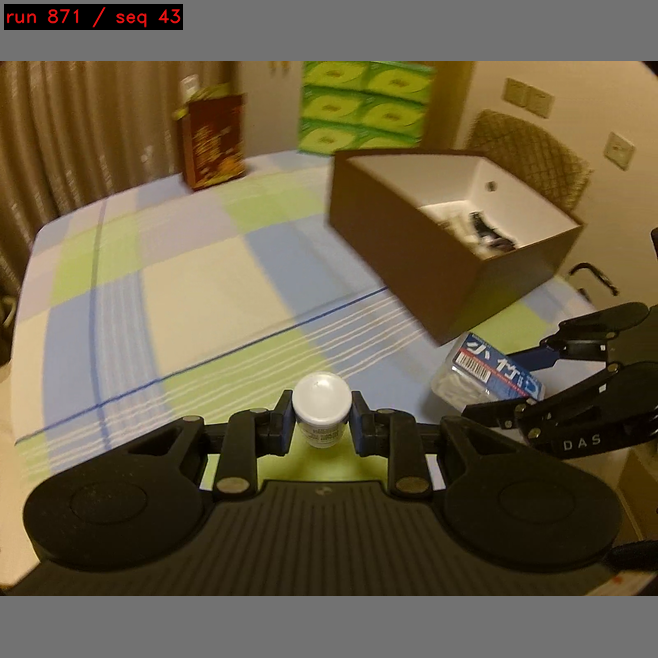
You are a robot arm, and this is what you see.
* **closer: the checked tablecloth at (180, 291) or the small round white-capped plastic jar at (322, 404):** the small round white-capped plastic jar
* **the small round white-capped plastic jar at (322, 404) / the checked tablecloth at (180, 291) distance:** 25.9cm
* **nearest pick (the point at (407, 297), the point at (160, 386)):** the point at (160, 386)
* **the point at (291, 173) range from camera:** 53.9cm
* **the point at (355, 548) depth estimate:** 4.3cm
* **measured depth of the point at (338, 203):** 37.8cm
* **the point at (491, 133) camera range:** 72.6cm
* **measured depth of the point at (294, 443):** 22.8cm
